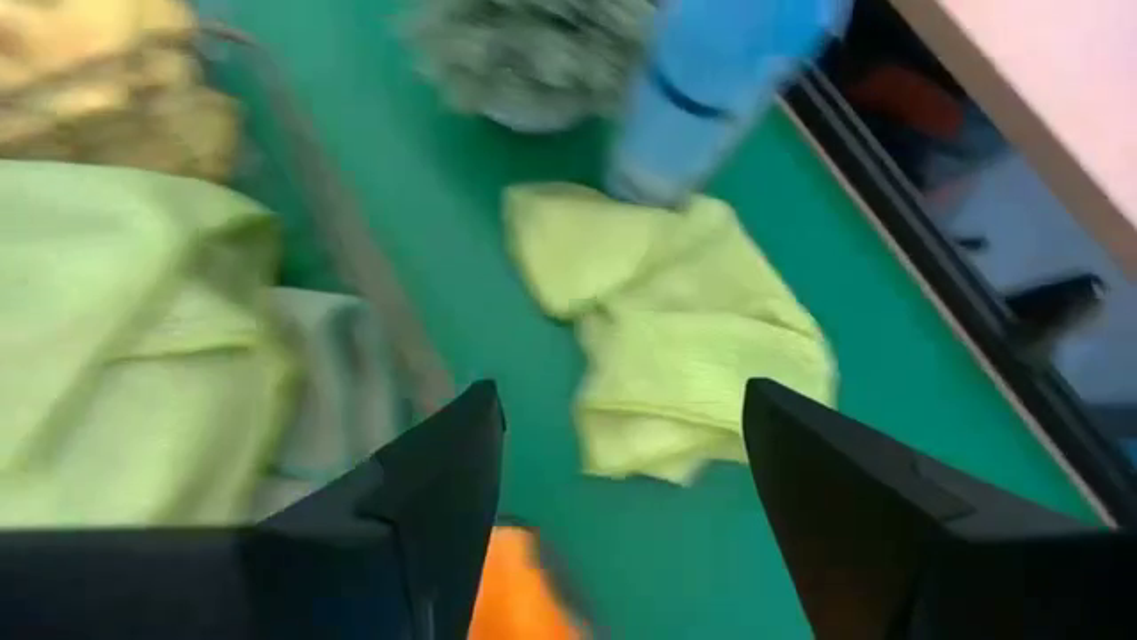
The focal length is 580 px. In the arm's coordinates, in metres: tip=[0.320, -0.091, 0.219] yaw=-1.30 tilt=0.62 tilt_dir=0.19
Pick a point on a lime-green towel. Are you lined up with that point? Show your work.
Lime-green towel: at (148, 365)
Where the gripper would land if it went straight down: (559, 455)
Offset right in the picture ≈ -0.164 m
Offset up in the picture ≈ 0.028 m
Picture right, in the arm's axes = (cos(yaw), sin(yaw)) = (cos(-1.30), sin(-1.30)) = (0.267, -0.964)
Picture up, in the arm's axes = (-sin(yaw), cos(yaw)) = (0.964, 0.267)
Move = offset right × picture right + offset up × picture up = -0.164 × (0.267, -0.964) + 0.028 × (0.964, 0.267) = (-0.017, 0.166) m
New position = tip + move = (0.320, -0.091) + (-0.017, 0.166) = (0.303, 0.075) m
Distance to move = √((-0.017)² + 0.166²) = 0.167 m
Lined up (within 0.02 m)? 0.167 ≥ 0.02, so no
